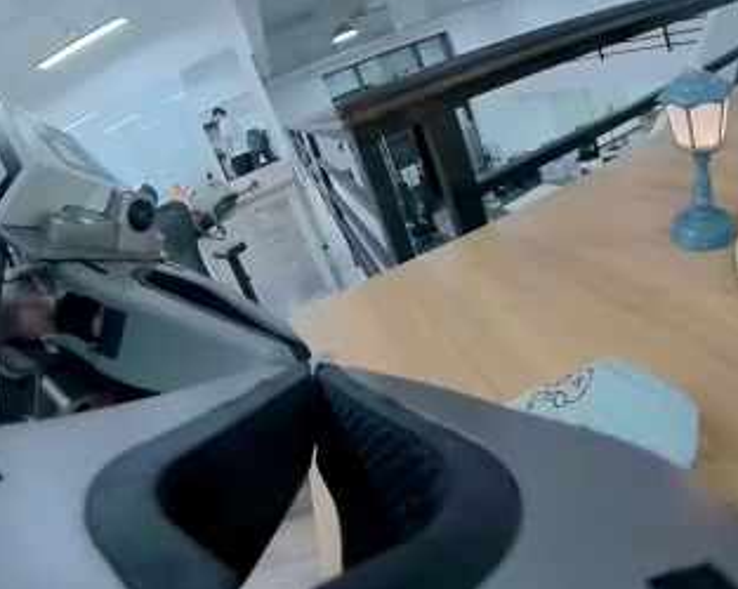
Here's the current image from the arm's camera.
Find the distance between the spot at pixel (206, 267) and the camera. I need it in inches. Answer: From where the picture was taken, the spot at pixel (206, 267) is about 55.6 inches away.
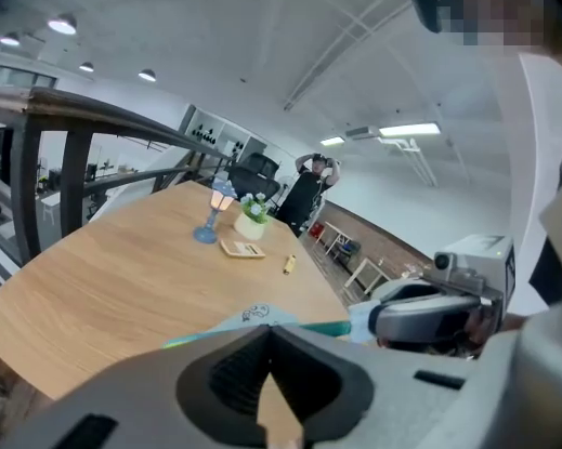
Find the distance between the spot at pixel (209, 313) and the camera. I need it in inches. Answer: From where the picture was taken, the spot at pixel (209, 313) is about 9.7 inches away.
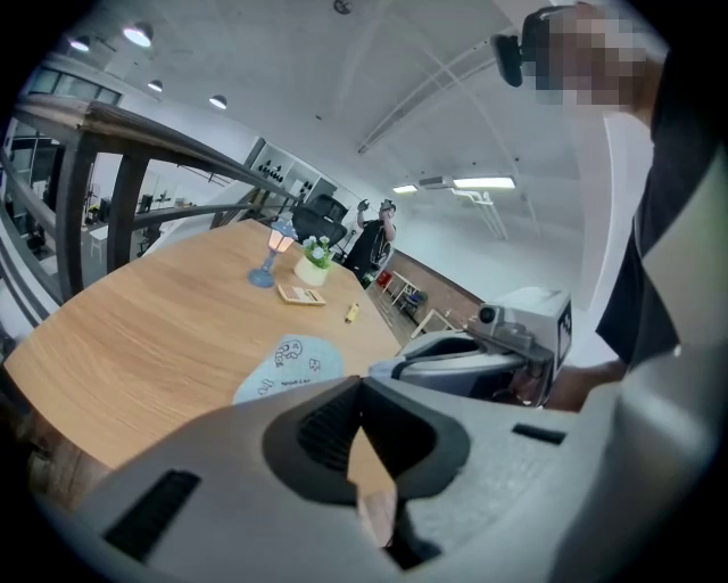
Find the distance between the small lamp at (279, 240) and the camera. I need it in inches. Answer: From where the picture was taken, the small lamp at (279, 240) is about 15.4 inches away.
